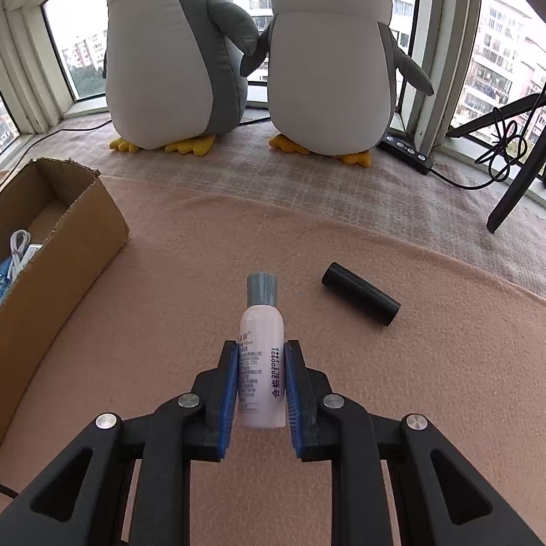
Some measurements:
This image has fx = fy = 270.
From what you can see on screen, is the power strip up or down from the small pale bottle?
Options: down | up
up
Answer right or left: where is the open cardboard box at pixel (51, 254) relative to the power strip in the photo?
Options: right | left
left
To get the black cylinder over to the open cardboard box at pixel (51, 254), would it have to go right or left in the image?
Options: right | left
left
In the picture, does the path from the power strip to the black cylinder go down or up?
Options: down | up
down
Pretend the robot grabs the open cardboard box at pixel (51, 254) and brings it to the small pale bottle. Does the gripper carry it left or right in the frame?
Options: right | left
right
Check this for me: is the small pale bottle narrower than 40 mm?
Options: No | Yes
Yes
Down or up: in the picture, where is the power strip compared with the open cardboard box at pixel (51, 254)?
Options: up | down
up
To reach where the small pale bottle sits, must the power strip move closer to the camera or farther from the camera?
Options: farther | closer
closer
